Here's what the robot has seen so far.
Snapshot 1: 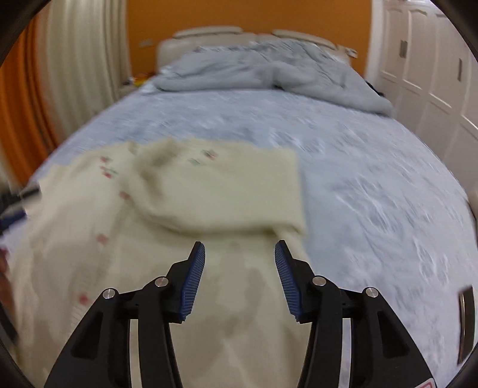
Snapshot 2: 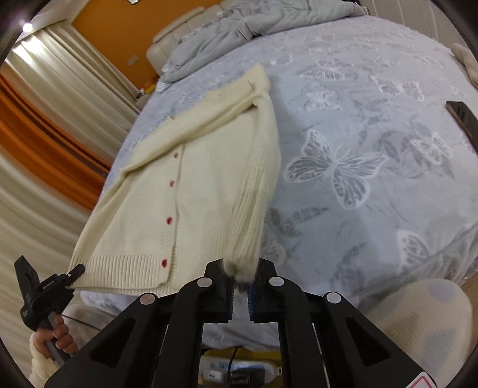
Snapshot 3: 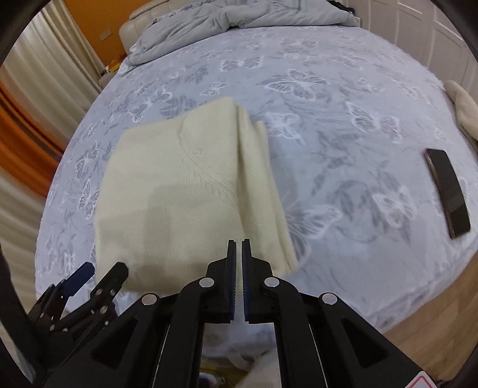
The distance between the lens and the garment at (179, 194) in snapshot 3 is 7.0 inches.
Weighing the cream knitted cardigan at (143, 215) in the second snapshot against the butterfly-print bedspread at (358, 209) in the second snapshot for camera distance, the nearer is the butterfly-print bedspread.
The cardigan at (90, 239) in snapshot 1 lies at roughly 7.3 inches from the camera.
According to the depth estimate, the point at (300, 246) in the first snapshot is 7.2 inches from the camera.
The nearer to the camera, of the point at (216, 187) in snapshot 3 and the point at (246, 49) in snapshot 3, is the point at (216, 187) in snapshot 3.
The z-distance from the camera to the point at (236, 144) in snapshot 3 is 7.9 inches.
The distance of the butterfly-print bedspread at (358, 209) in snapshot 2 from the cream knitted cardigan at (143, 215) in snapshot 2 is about 14.4 inches.
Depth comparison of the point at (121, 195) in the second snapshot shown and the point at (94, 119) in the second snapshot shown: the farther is the point at (94, 119) in the second snapshot shown.
